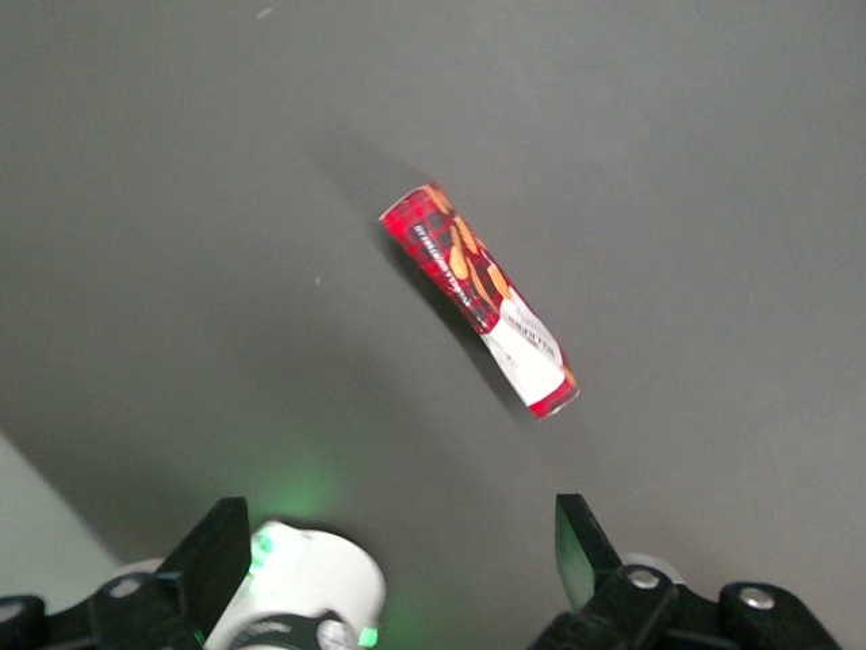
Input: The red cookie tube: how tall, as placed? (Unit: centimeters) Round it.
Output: It stands 11cm high.
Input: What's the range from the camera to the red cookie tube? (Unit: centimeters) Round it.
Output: 40cm or so.
